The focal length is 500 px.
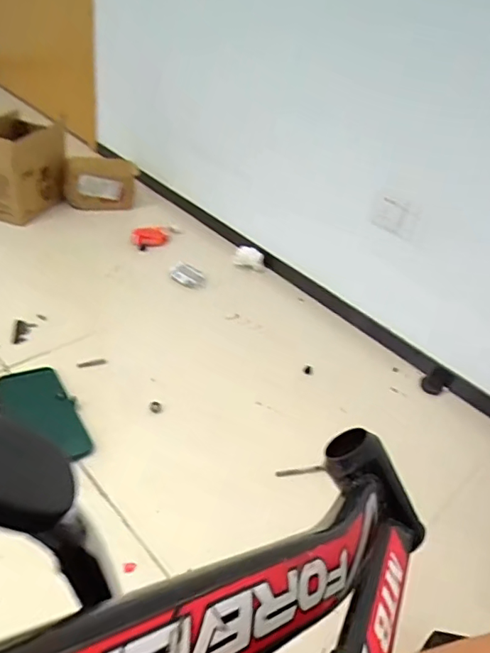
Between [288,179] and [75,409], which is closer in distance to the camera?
[75,409]

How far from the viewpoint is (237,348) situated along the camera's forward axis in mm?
1245

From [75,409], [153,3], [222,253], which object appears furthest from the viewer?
[222,253]

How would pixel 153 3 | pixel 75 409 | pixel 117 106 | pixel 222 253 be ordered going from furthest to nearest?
pixel 117 106 > pixel 222 253 > pixel 153 3 > pixel 75 409

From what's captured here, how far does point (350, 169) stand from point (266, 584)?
97.4 centimetres

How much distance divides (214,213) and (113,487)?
3.163 feet

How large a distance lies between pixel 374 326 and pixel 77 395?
0.745m

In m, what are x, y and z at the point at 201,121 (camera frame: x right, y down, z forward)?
(-0.113, -0.529, 1.299)

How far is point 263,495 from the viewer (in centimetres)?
93.8

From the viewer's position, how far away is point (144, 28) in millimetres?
1234

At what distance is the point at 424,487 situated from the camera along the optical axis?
1113mm

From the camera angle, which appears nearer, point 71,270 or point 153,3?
point 153,3

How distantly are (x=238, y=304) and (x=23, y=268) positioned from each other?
573 millimetres

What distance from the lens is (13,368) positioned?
107.7 cm

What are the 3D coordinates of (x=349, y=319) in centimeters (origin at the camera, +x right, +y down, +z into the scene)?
(28.0, -2.0, 134.4)

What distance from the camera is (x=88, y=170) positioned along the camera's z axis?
154.1 centimetres

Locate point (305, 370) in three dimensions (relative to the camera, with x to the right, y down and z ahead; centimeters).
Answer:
(14.3, 10.6, 120.0)

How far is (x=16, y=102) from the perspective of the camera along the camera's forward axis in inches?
85.63

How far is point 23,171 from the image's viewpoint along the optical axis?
1.413 metres

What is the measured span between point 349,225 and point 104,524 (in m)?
0.929

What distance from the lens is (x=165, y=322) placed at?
127.1cm

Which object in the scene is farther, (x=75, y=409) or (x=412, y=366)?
(x=412, y=366)

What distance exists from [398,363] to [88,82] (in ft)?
6.195
